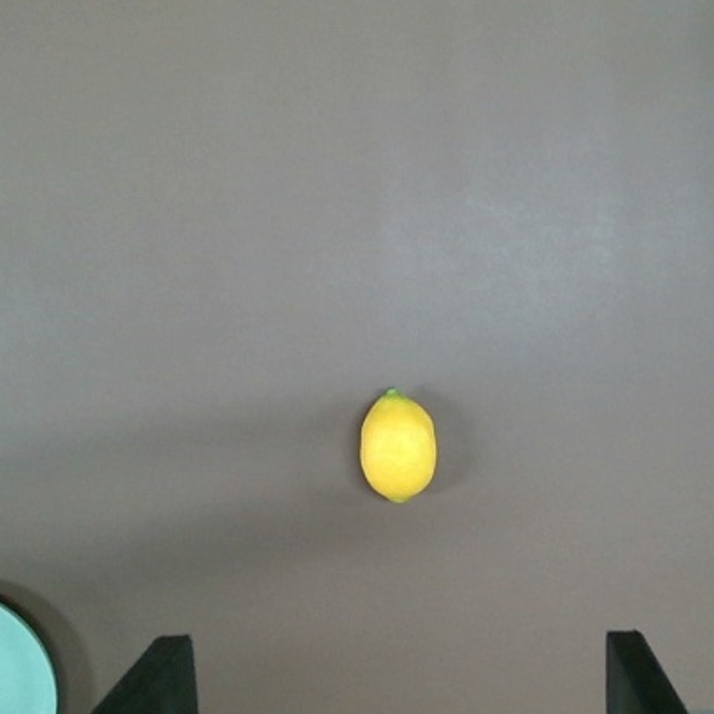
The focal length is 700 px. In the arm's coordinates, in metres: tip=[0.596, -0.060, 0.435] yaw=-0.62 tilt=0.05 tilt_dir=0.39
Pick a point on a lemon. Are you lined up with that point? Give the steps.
Lemon: at (398, 438)
Going straight down, the gripper lands at: (418, 426)
Offset right in the picture ≈ -0.016 m
Offset up in the picture ≈ -0.009 m
Picture right, in the arm's axes = (cos(yaw), sin(yaw)) = (cos(-0.62), sin(-0.62)) = (0.814, -0.581)
Picture up, in the arm's axes = (-sin(yaw), cos(yaw)) = (0.581, 0.814)
Move = offset right × picture right + offset up × picture up = -0.016 × (0.814, -0.581) + (-0.009) × (0.581, 0.814) = (-0.018, 0.002) m
Target = tip + move = (0.596, -0.060) + (-0.018, 0.002) = (0.578, -0.058) m
Length of the move = √((-0.018)² + 0.002²) = 0.018 m
Lined up (within 0.02 m)? 0.018 < 0.02, so yes
